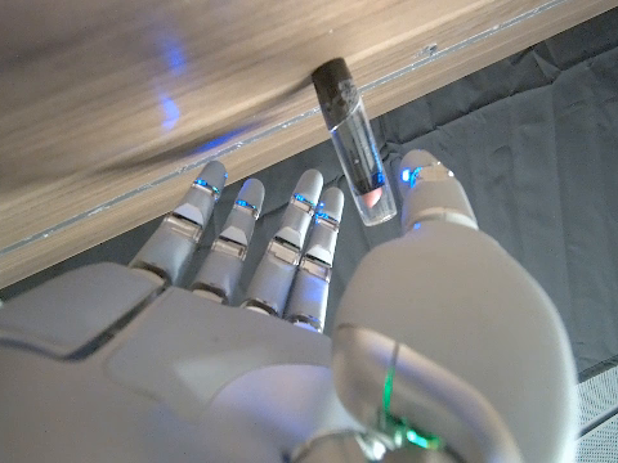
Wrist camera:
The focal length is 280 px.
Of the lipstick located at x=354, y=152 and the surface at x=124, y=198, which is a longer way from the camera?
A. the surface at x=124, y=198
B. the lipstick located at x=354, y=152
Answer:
A
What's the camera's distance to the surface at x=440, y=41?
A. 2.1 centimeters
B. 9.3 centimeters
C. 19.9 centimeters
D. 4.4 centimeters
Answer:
C
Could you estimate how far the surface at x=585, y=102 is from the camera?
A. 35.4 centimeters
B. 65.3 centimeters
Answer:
B
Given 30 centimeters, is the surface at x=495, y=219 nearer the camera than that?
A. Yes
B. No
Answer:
B
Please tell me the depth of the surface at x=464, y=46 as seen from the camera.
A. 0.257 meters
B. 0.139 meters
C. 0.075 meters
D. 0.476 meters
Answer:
A
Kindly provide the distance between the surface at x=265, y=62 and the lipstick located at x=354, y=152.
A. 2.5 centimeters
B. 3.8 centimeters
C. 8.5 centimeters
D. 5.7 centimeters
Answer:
D
